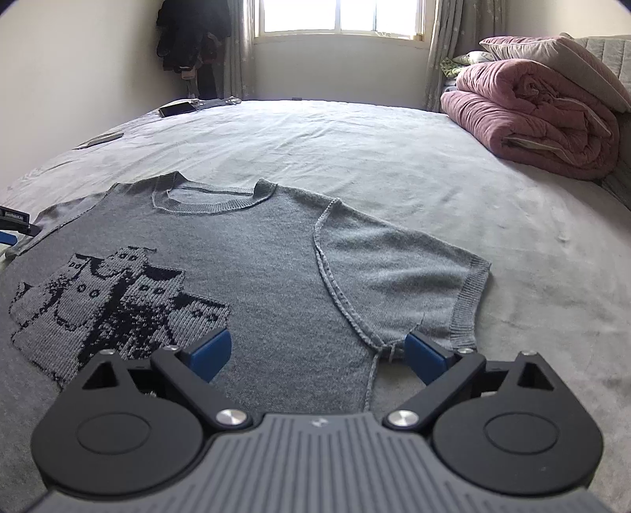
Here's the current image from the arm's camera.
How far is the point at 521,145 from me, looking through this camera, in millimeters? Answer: It's about 609 millimeters away.
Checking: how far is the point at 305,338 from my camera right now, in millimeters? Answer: It's about 195 millimeters away.
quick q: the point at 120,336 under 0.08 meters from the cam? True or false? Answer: False.
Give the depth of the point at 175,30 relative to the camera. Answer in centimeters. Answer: I'd say 152.7 centimeters.
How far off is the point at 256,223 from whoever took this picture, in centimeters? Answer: I'd say 31.6 centimeters.
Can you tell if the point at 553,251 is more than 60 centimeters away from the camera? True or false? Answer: False.
